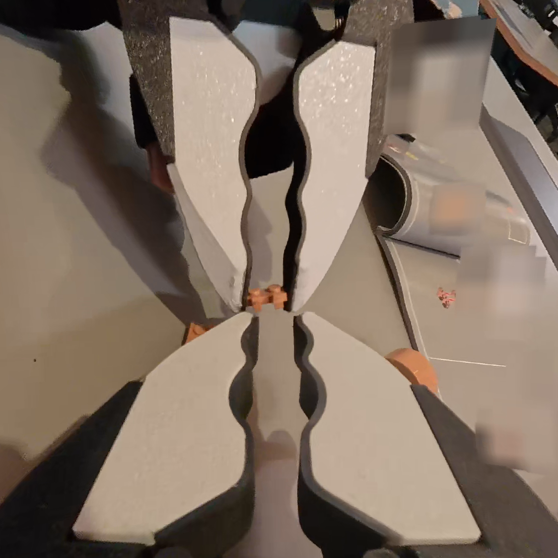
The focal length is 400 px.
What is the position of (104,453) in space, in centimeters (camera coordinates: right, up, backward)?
(-3.3, -3.4, -7.1)

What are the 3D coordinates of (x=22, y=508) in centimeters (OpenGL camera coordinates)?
(-4.2, -3.8, -6.0)

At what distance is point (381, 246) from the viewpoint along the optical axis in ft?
0.94

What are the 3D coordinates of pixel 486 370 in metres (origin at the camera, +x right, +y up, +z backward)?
(0.137, -0.062, -0.257)

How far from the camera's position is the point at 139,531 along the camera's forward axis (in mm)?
57

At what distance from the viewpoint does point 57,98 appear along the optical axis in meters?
0.22

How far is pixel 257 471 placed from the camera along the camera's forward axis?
15.1cm

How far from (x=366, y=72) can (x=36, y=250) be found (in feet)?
0.46

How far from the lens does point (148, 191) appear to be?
0.705ft

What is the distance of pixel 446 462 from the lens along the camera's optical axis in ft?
0.23

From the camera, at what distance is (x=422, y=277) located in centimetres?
28.1

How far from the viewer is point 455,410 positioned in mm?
222

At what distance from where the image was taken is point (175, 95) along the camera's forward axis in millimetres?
136

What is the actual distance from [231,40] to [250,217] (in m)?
0.11
